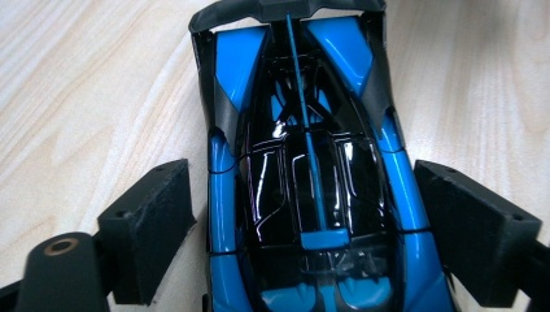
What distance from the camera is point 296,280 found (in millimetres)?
71

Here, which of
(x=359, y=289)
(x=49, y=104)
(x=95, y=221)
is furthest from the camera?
(x=49, y=104)

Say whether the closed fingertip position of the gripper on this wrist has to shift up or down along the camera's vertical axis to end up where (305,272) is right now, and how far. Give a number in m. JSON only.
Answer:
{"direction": "down", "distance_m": 0.022}

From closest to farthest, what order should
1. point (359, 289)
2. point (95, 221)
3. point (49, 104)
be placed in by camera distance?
point (359, 289), point (95, 221), point (49, 104)

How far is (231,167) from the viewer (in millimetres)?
79

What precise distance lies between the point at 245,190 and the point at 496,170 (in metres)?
0.097

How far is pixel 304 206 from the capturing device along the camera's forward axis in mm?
73

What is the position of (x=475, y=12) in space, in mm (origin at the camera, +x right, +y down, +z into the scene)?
(97, -70, 136)

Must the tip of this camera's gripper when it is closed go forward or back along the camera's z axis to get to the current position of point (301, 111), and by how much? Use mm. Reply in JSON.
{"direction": "back", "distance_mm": 32}

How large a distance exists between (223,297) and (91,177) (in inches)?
3.20

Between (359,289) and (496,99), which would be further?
(496,99)

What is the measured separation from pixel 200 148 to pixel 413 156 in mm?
86

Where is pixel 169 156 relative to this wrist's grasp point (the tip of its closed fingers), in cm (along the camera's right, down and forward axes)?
(-5.3, -0.7, 0.3)

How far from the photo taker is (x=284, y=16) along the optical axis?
0.281 feet

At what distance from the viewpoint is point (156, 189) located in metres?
0.071

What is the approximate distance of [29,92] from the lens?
131mm

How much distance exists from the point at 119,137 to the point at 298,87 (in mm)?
84

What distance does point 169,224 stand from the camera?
0.075 metres

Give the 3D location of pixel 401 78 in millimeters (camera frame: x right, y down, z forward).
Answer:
(56, -34, 124)

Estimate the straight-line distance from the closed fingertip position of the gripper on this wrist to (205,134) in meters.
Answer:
0.043

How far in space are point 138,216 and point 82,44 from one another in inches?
4.89

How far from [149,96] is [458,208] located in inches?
4.90

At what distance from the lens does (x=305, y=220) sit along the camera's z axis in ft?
0.238

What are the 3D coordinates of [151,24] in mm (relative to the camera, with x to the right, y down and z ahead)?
(-64, -68, 143)

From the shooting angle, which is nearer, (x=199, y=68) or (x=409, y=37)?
(x=199, y=68)

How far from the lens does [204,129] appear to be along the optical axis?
120 millimetres

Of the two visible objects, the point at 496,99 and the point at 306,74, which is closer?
the point at 306,74
